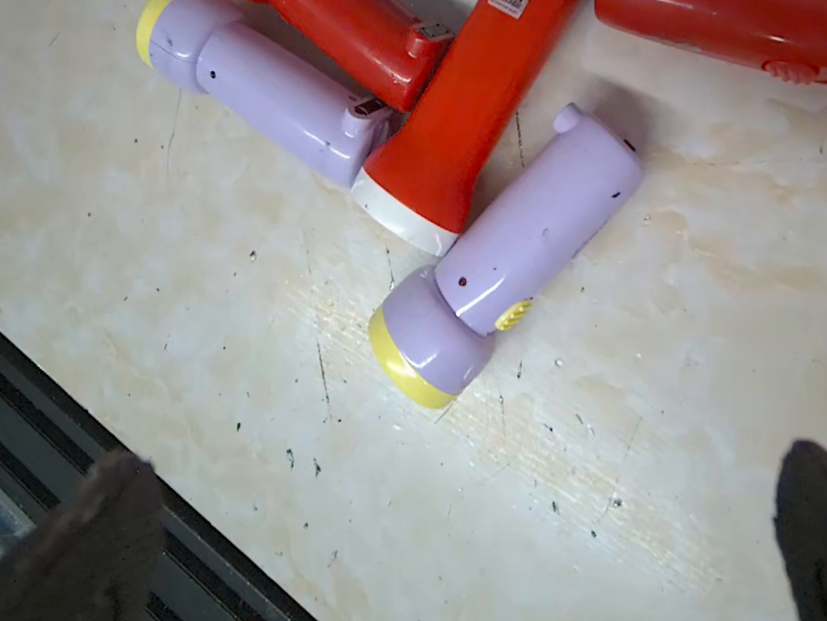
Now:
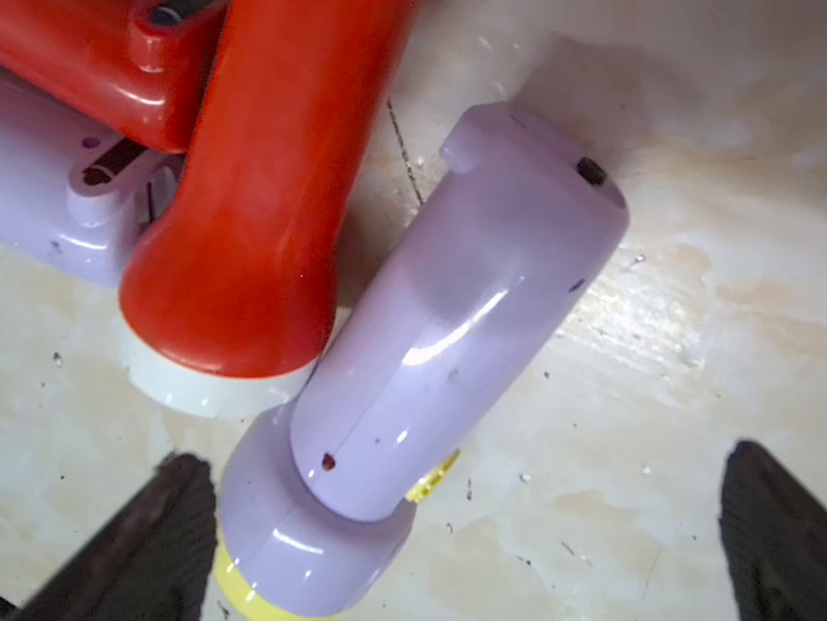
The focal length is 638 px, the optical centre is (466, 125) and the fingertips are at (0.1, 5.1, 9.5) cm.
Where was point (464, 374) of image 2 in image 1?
[551, 233]
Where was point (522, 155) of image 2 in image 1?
[597, 125]
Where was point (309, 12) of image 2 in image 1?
[501, 40]
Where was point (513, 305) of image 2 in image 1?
[583, 198]
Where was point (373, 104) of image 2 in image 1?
[518, 100]
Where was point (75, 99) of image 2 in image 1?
[359, 71]
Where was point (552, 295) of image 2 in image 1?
[604, 198]
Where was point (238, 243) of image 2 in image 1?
[439, 148]
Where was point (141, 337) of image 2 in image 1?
[379, 185]
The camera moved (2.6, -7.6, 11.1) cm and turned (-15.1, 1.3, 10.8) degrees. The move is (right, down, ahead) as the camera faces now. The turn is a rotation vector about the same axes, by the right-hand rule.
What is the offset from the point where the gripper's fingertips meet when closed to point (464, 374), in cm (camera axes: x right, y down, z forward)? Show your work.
Same point in image 1: (551, 233)
Lens distortion: small
With the camera's turn undone = (551, 233) rotated by (15.1, -1.3, -10.8) degrees = (539, 48)
Disparity in y = 48 - 374 = -326 px
Pixels from centre = 48 - 125 = -77 px
Depth = (focal length · move down - pixels from centre · move ahead) / disparity = (638 · (-7.6) - (-77) · 11.1) / (-326) = (-4848.8 - (-854.7)) / (-326) = -3994.1 / (-326) = 12.3 cm
Right of the camera ≈ 0.0 cm
Down from the camera ≈ 4.5 cm
From the fingertips = (right, down, depth) - fingertips = (0.0, 4.5, 12.3) - (0.1, 5.1, 9.5) = (-0.1, -0.6, 2.8) cm
If I closed now, would that point be between the fingertips? no
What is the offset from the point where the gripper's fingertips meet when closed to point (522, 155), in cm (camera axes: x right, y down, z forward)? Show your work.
Same point in image 1: (597, 125)
Lens distortion: small
With the camera's turn undone = (597, 125) rotated by (15.1, -1.3, -10.8) degrees = (568, -70)
Disparity in y = -70 - 155 = -225 px
Pixels from centre = -70 - 125 = -195 px
Depth = (focal length · move down - pixels from centre · move ahead) / disparity = (638 · (-7.6) - (-195) · 11.1) / (-225) = (-4848.8 - (-2164.5)) / (-225) = -2684.3 / (-225) = 11.9 cm
Right of the camera = (x - centre x) · depth / focal length = (522 - 466) · 11.9 / 638 = 1.0 cm
Down from the camera = (y - centre y) · depth / focal length = (155 - 125) · 11.9 / 638 = 0.6 cm
From the fingertips = (right, down, depth) - fingertips = (1.0, 0.6, 11.9) - (0.1, 5.1, 9.5) = (0.9, -4.5, 2.4) cm
If I closed now, would that point be between the fingertips? no
